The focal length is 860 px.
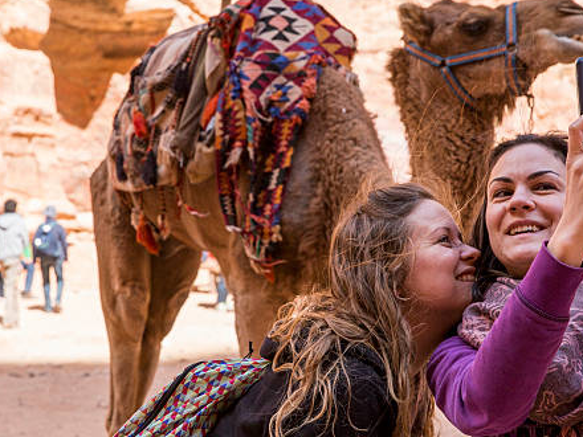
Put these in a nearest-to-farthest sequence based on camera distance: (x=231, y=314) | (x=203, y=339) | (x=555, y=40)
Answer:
(x=555, y=40), (x=203, y=339), (x=231, y=314)

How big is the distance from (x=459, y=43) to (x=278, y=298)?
1.39m

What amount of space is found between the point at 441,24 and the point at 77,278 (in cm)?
1346

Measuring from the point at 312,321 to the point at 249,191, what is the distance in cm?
211

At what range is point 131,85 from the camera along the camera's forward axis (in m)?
4.92

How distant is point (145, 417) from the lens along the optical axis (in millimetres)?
1719

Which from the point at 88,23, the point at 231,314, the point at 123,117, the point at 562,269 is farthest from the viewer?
the point at 88,23

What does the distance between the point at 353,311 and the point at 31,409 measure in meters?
5.97

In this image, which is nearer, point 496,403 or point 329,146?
point 496,403

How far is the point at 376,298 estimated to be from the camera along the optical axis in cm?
155

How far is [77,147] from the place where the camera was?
21151mm

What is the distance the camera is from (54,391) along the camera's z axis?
774 cm

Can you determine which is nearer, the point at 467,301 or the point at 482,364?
the point at 482,364

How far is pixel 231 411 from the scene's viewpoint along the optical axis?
1589 millimetres

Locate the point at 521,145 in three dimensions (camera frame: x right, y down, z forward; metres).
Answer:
(0.44, -0.14, 1.63)

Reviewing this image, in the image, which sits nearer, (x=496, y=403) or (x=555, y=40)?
(x=496, y=403)

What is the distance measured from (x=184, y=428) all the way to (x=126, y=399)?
348 cm

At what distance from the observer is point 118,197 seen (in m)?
4.84

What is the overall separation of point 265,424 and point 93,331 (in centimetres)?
1054

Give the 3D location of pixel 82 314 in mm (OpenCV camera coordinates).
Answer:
(-3142, 1448, 12994)

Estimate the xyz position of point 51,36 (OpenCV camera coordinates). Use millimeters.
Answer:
(-5680, -4306, 20417)

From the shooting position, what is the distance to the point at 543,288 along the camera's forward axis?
1.18m

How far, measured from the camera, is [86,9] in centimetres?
1913
